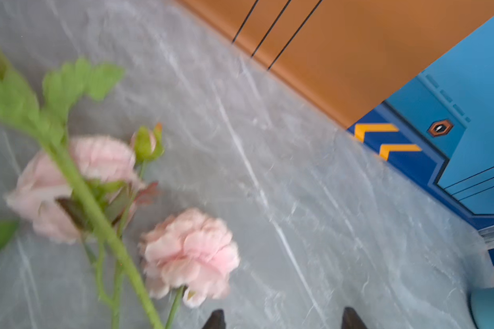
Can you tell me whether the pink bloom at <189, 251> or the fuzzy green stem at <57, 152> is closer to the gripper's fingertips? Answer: pink bloom
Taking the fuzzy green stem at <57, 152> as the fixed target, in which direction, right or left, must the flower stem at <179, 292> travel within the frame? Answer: left
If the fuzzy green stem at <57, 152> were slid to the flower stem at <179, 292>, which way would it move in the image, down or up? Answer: down
